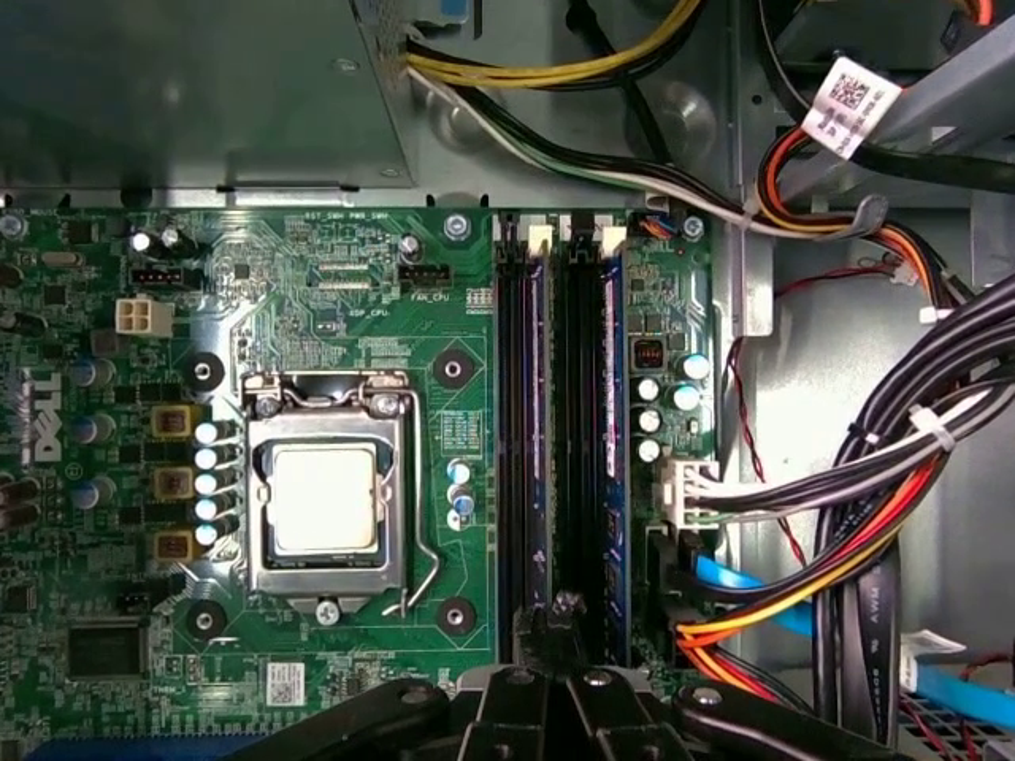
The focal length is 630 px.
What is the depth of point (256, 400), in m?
0.19
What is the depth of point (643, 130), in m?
0.20
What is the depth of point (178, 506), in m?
0.19
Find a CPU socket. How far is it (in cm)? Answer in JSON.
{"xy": [325, 498], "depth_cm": 18.4}
